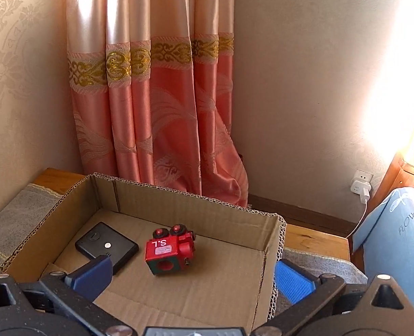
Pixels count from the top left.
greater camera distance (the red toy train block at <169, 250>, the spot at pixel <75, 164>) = The spot at pixel <75, 164>
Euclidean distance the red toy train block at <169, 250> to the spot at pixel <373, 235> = 33.1 in
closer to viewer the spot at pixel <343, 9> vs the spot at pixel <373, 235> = The spot at pixel <343, 9>
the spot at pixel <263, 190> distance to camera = 43.7 in
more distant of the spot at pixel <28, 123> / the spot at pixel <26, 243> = The spot at pixel <28, 123>
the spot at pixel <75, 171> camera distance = 21.2 in
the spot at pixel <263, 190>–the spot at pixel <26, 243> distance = 39.5 in
